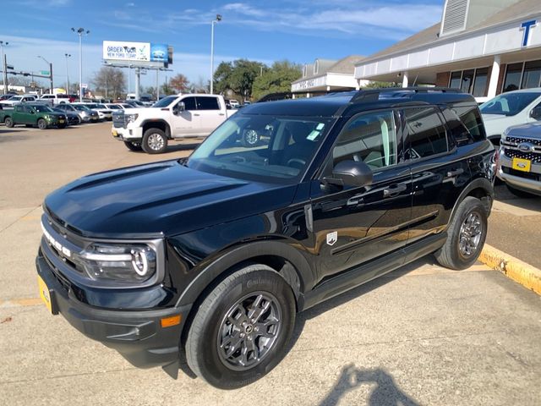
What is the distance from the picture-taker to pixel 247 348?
2.63 meters

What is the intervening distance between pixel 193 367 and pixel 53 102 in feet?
159

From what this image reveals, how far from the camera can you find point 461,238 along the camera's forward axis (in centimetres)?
431

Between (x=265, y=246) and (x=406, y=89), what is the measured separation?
2482 millimetres

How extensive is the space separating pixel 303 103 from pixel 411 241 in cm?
157

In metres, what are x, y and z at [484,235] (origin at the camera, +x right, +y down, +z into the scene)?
(2.37, 0.36, 4.58)

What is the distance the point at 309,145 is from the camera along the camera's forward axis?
3125 millimetres

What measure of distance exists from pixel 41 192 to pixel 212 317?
693cm

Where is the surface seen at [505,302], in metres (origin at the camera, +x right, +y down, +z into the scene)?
(2.17, 0.91, 3.81)

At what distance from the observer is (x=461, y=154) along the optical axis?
413cm

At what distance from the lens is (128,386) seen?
265 cm

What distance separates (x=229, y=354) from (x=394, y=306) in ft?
5.79

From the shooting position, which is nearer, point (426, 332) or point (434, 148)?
point (426, 332)

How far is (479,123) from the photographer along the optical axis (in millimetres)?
4582

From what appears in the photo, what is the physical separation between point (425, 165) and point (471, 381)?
180cm

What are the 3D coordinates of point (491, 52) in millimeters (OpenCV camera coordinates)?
(8072, -5510, 15102)

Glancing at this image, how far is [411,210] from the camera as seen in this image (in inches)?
141

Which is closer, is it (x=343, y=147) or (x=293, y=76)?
(x=343, y=147)

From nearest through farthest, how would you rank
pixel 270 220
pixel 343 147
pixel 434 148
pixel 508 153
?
pixel 270 220, pixel 343 147, pixel 434 148, pixel 508 153

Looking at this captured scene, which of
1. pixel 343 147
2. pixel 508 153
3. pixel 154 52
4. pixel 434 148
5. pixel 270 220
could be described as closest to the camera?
pixel 270 220

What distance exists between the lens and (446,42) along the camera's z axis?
17.6 meters

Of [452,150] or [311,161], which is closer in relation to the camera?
[311,161]

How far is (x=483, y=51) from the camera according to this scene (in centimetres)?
1557
